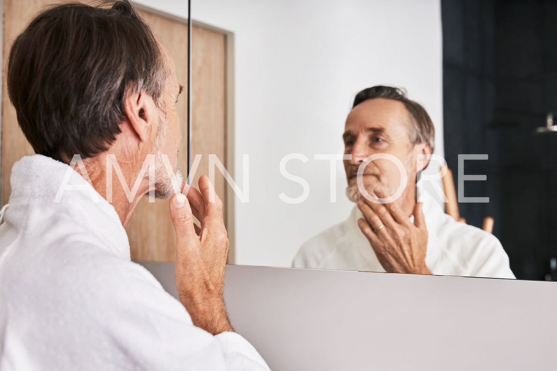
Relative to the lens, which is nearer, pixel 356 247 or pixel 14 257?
pixel 14 257

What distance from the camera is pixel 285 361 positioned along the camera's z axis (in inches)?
38.5

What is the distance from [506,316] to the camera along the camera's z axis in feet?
2.51

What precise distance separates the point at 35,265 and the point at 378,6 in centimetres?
76

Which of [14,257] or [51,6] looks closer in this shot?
[14,257]

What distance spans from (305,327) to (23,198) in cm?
66

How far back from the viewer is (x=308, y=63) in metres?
0.89

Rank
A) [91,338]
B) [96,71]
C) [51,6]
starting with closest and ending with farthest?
[91,338], [96,71], [51,6]

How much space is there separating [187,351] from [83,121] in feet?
1.38

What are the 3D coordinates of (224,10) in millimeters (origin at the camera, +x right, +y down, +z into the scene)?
(-136, -443, 1017)

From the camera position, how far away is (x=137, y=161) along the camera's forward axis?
78cm

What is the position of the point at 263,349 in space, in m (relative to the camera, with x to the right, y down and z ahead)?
(-0.04, 0.41, 1.01)

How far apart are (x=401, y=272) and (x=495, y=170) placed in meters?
0.26

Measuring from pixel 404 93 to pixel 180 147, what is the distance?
0.56m

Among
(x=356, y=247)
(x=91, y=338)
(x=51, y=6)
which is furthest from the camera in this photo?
(x=51, y=6)

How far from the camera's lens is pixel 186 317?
0.53 metres

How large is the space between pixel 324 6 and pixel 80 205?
0.63m

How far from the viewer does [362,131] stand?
0.83 m

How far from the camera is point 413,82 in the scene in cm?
79

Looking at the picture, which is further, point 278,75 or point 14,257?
point 278,75

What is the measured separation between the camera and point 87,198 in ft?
1.96

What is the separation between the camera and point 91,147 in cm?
69

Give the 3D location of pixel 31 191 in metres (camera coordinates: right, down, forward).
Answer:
(-0.36, 0.01, 0.58)
